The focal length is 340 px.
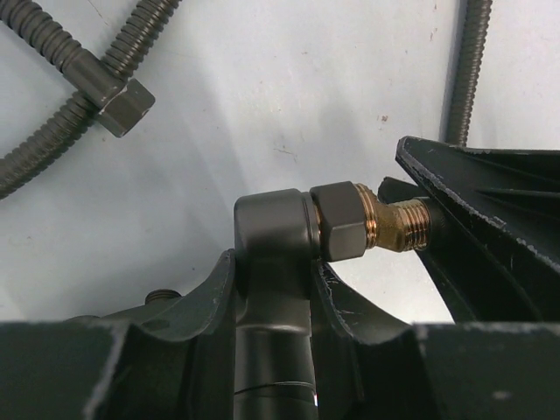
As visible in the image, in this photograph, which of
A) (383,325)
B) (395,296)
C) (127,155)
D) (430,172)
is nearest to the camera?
(383,325)

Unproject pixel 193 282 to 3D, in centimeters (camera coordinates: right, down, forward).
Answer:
(-5.4, 4.2, 20.6)

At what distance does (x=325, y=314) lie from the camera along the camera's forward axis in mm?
83

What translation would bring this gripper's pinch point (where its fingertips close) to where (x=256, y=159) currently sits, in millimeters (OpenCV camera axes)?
(-13, -48, 47)

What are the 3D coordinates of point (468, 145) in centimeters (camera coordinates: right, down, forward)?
(13.8, -5.0, 25.3)

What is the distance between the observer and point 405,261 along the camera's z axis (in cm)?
26.8

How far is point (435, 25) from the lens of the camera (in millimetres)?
210

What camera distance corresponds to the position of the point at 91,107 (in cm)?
14.6

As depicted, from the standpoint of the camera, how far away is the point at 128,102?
136mm

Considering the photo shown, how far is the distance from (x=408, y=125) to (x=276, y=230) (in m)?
0.156

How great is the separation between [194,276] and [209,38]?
13.1 cm

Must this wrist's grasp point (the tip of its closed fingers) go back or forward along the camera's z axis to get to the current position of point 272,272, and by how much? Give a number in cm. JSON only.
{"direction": "back", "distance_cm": 3.3}

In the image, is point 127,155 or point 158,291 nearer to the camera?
point 127,155

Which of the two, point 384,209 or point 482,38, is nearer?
point 384,209

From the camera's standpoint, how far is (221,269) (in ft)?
0.392

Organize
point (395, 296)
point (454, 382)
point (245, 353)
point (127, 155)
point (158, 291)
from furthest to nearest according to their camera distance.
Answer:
1. point (395, 296)
2. point (158, 291)
3. point (127, 155)
4. point (245, 353)
5. point (454, 382)

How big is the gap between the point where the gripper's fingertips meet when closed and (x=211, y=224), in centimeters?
6.4

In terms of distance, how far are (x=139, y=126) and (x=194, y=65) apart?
0.041m

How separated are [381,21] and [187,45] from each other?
11.2 centimetres

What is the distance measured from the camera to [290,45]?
0.182m

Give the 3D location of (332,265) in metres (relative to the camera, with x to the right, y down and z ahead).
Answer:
(0.035, 0.037, 0.241)

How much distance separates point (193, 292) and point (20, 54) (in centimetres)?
12.9

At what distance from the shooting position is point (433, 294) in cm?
29.4

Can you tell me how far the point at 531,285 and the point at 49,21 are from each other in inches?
7.39

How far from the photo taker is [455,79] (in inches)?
9.00

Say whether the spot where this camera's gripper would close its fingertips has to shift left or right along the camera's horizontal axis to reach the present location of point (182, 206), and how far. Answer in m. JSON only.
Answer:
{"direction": "left", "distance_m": 0.054}

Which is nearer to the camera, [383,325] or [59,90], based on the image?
[383,325]
